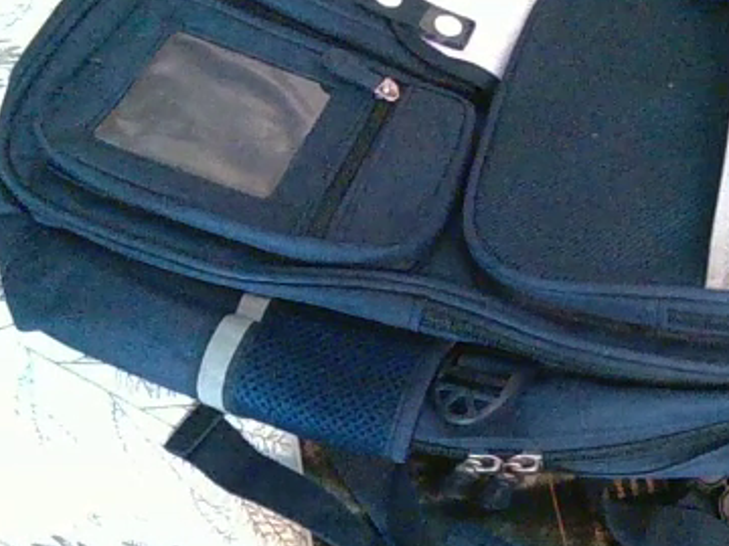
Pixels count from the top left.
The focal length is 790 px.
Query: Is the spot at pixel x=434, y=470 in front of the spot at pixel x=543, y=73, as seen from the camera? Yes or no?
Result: Yes.
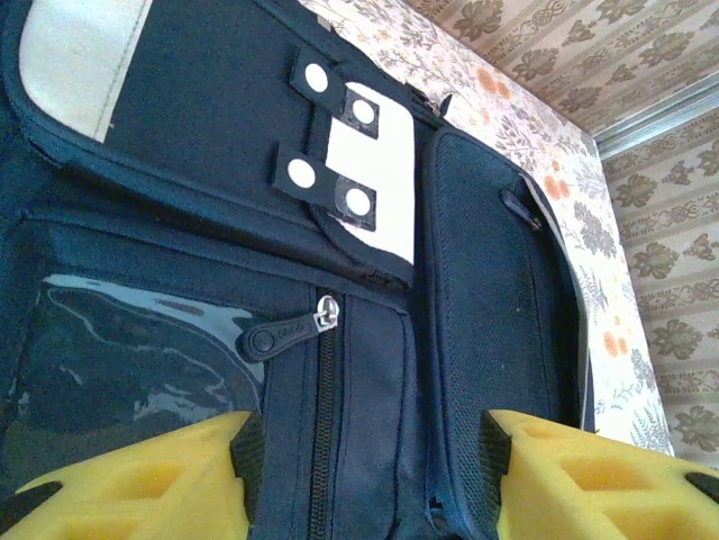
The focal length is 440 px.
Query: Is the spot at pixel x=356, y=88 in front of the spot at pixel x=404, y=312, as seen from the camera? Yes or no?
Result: No.
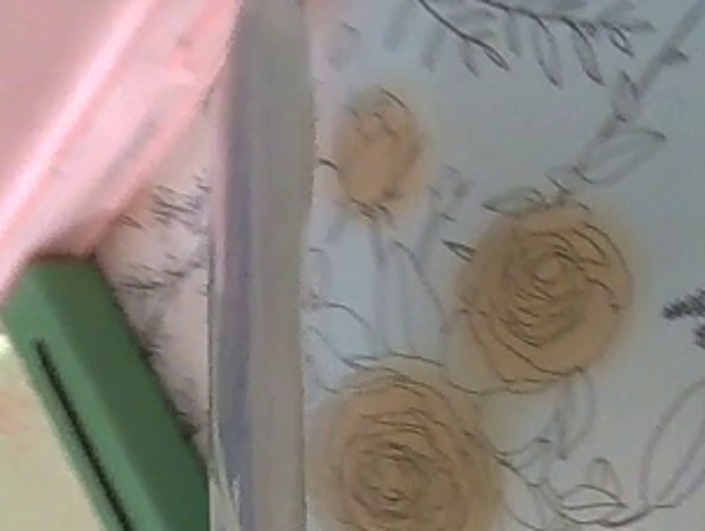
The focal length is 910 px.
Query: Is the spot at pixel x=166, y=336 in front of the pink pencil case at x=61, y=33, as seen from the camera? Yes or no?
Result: No.
